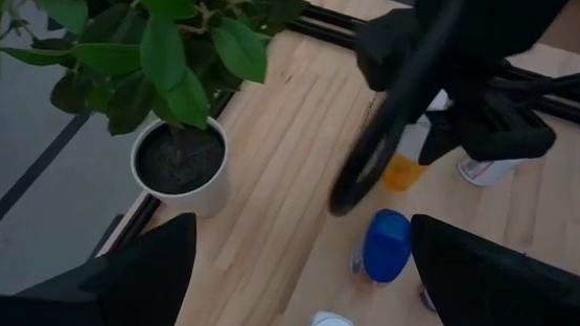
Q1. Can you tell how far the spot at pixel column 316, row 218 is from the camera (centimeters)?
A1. 55.2 centimeters.

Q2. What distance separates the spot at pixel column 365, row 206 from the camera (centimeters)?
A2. 40.3 centimeters.

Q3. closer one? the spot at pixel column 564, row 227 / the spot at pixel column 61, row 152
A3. The spot at pixel column 564, row 227.

